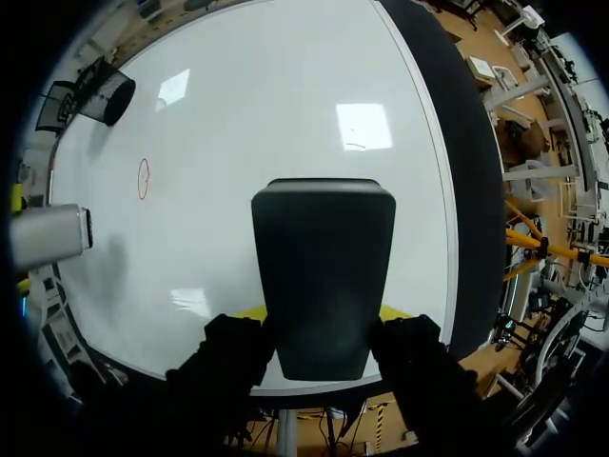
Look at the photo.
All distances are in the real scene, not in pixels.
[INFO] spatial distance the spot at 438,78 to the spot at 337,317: 291 millimetres
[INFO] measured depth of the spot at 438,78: 171 millimetres
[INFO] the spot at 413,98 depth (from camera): 172 millimetres
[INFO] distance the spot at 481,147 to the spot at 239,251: 319 millimetres
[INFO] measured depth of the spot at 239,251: 178 millimetres
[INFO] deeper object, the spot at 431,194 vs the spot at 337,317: The spot at 431,194
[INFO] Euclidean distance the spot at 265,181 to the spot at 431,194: 167 millimetres
